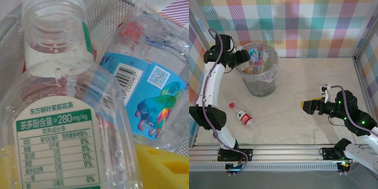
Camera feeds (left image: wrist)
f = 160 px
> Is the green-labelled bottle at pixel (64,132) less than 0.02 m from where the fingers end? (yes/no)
No
